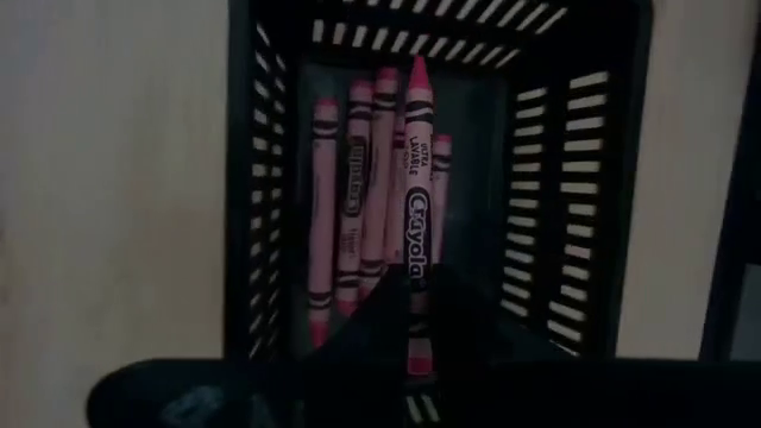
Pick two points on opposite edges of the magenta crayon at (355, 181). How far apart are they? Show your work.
True size ≈ 8.3 cm
Endpoints: (346, 314), (362, 81)
Apparent size = sqrt((362 - 346)^2 + (314 - 81)^2) = 234 px
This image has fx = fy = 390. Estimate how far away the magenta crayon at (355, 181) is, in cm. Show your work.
Depth = focal length * true size / apparent size = 390 * 8.3 / 234 = 13.8 cm
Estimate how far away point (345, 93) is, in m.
0.140
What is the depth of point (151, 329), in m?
0.137
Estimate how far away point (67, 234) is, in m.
0.128
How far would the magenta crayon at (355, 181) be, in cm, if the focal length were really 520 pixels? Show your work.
Depth = focal length * true size / apparent size = 520 * 8.3 / 234 = 18.4 cm
